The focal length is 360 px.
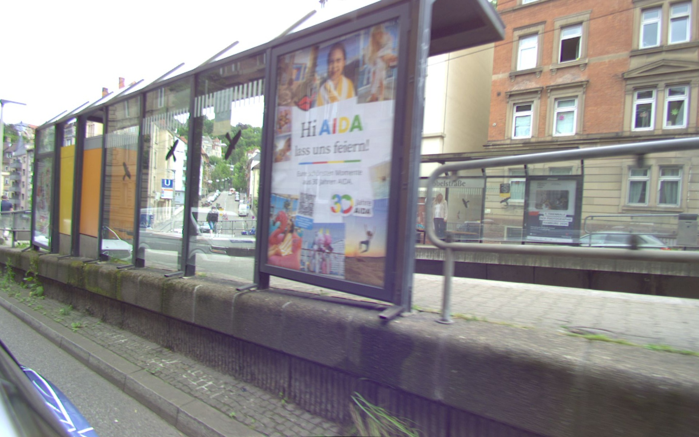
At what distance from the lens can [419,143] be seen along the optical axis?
2160 millimetres

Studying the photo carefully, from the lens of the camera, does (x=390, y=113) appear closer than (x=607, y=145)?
No

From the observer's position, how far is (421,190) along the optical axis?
2.17 metres

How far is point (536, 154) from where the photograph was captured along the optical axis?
1806 millimetres

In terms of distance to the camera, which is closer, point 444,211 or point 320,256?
point 444,211

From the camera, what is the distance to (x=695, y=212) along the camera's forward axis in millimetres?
8249

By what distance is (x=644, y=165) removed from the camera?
60.9 inches

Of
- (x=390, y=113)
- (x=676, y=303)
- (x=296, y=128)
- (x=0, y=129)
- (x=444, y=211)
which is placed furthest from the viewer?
(x=0, y=129)

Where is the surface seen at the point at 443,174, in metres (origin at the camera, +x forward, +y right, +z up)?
(2.12, 0.58, 0.24)

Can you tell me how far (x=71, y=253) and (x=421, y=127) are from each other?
253 inches

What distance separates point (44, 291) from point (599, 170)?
8258mm

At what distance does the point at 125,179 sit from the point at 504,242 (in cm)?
563

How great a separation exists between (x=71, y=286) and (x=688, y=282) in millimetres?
11772

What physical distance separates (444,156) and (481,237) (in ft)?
1.57

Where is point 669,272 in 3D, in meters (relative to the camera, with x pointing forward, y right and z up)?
(7.23, 6.48, -1.06)

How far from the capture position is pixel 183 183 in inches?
148

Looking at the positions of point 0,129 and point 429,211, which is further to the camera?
point 0,129

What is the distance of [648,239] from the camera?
1.55 m

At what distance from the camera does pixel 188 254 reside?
22.7 feet

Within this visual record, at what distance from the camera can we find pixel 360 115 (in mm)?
2515

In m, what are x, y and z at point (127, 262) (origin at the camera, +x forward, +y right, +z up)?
(5.34, -3.19, -0.64)

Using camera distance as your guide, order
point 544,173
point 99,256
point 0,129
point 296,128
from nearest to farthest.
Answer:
point 544,173 < point 296,128 < point 99,256 < point 0,129

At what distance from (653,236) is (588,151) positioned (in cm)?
44
